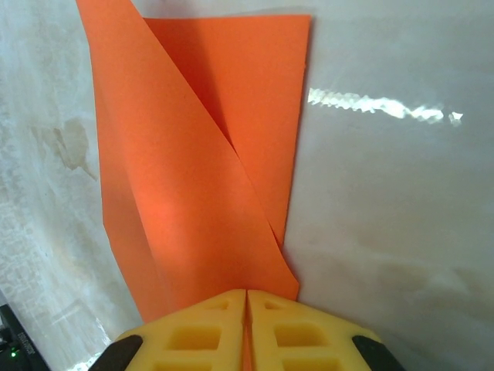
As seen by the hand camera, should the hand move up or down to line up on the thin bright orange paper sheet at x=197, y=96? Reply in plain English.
Up from the camera's view.
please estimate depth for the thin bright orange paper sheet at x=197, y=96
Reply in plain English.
3.3 inches.
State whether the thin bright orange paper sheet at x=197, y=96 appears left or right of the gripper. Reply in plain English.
Should be left.
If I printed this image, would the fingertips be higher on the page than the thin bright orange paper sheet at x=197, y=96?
No.
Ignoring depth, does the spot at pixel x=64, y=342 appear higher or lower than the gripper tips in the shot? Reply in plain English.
In the shot, the spot at pixel x=64, y=342 appears lower than the gripper tips.
